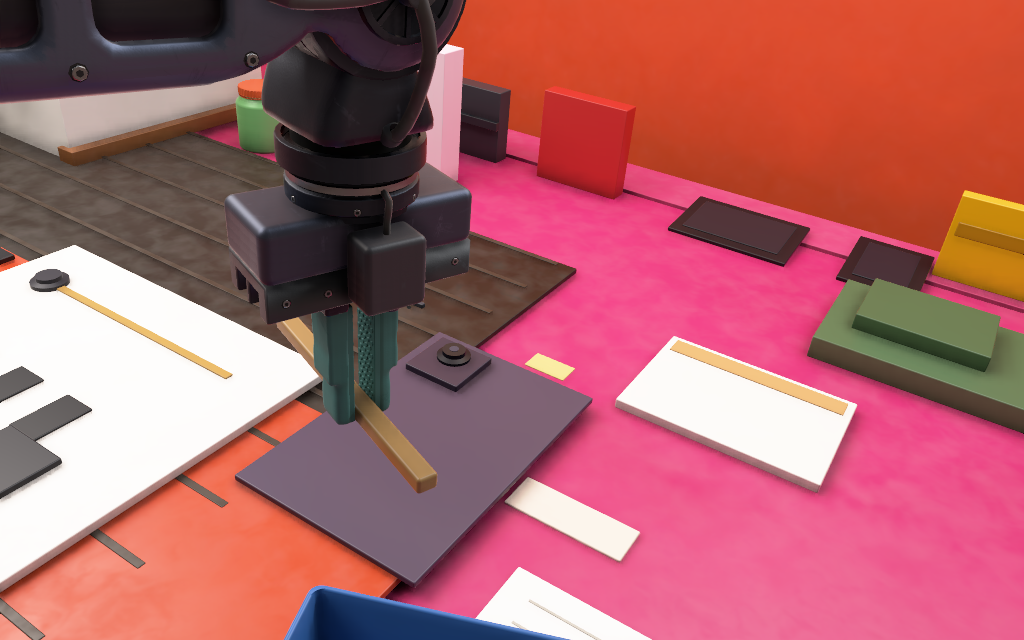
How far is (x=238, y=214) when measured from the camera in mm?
370

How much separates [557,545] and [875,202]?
1.194 m

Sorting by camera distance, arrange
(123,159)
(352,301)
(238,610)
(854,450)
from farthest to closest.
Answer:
(123,159)
(854,450)
(238,610)
(352,301)

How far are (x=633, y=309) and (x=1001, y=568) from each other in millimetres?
587

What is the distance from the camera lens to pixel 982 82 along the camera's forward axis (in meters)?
1.497

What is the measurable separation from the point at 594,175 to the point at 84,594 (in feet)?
3.843

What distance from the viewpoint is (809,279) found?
1.395m

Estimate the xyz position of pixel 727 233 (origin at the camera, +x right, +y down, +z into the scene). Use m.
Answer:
(0.393, -0.158, 1.496)

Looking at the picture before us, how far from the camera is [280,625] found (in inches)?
28.36

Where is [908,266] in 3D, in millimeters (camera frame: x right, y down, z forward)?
(689, -93, 1424)

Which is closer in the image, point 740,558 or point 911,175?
point 740,558

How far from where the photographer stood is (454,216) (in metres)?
0.410

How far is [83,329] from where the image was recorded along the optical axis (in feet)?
3.470

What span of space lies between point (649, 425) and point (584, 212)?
63.5 centimetres

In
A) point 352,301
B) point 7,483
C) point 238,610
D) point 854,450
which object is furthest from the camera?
point 854,450

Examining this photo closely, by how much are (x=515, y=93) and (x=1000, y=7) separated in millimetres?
1040

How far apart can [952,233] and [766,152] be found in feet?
1.571

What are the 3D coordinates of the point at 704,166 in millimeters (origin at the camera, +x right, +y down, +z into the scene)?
(435, -347, 1852)

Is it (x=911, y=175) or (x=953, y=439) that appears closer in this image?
(x=953, y=439)

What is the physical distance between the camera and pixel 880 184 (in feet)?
5.463

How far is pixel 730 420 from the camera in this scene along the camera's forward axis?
102.0 centimetres

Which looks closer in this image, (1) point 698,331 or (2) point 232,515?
(2) point 232,515

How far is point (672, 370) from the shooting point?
3.623 feet
